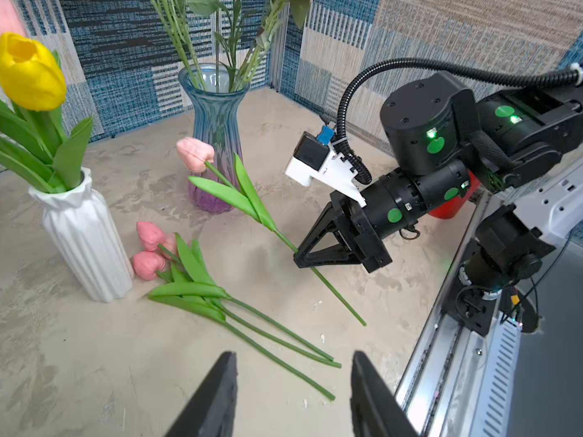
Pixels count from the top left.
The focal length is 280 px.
Operator: Starting a slow downward pan at the top of the picture, which would a viewer see before the other: the white vase or the pink tulip at (194, 150)?
Robot: the pink tulip
Operator: Should someone behind the camera, looking the same way, grab the yellow tulip at (28, 71) with their right or left hand to avoid reaching across their body?
Robot: left
Operator: Which way, right or left, should a helper shove the yellow tulip at (28, 71), as seen by the camera, so the gap between it and the gripper shrinks?
Robot: right
Operator: Using a heat-style depth colormap where near is light and far is dark, would the yellow tulip at (28, 71) or the pink tulip at (194, 150) be the darker patch? Answer the yellow tulip at (28, 71) or the pink tulip at (194, 150).
Robot: the pink tulip
Operator: With y measured downward from the top of the image, whose center has the higher y number, the yellow tulip at (28, 71) or the white vase?
Robot: the white vase
Operator: Suppose the pink tulip at (194, 150) stays put and the white vase is blown toward it. Would the white vase drift to the right in the photo?
Robot: yes
